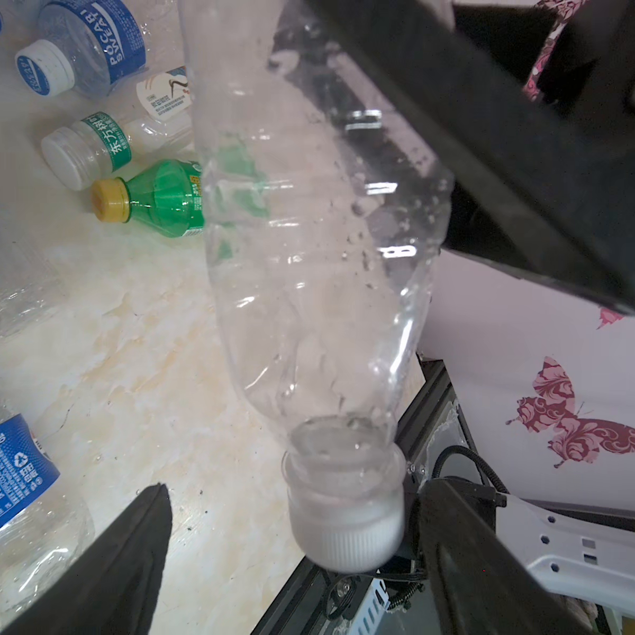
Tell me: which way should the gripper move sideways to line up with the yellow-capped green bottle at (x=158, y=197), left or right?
left
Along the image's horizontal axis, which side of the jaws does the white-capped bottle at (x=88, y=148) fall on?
left
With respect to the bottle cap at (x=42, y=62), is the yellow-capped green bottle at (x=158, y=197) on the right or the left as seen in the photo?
right
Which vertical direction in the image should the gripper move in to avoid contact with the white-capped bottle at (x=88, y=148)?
down
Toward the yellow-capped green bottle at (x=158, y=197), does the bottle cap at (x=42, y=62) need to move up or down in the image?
down
